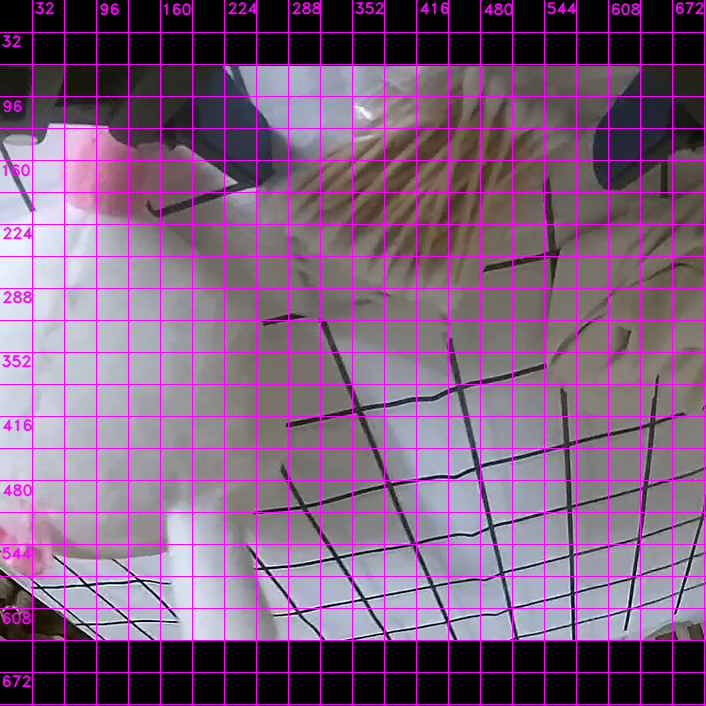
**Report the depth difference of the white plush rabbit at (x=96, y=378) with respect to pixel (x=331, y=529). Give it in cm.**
Something like -14.8 cm.

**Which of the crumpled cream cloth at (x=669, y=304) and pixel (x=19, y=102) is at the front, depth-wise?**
Pixel (x=19, y=102), I think.

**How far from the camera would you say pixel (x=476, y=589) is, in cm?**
Approximately 31.0 cm.

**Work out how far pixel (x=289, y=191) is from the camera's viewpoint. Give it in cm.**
Somewhere near 13.5 cm.

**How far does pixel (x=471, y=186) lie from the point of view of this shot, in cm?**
It's roughly 13.6 cm from the lens.

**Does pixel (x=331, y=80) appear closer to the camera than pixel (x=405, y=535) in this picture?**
yes

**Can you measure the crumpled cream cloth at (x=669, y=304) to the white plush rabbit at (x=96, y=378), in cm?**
I'd say 15.4 cm.

